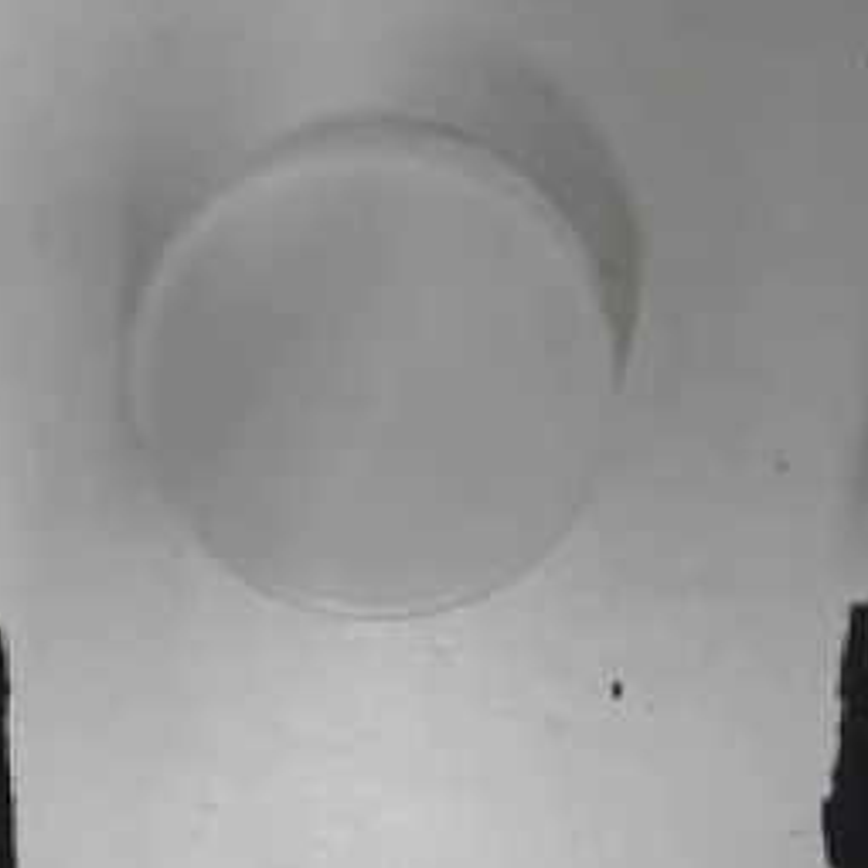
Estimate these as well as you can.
Would you say the cap at (379, 365) is wider than 0.075 m? Answer yes or no. Answer: no
